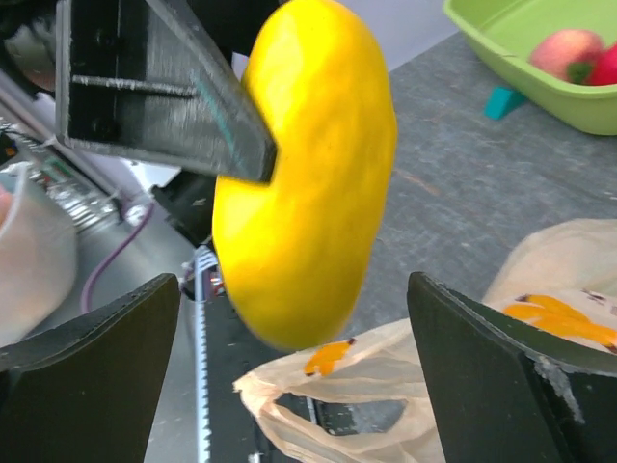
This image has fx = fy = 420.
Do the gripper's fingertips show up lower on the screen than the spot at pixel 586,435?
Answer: Nope.
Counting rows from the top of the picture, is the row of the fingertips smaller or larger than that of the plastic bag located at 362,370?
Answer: Smaller.
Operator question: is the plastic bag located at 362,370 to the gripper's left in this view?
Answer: Nope.
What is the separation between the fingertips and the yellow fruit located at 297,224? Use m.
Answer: 0.032
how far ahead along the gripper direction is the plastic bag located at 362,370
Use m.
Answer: 0.029
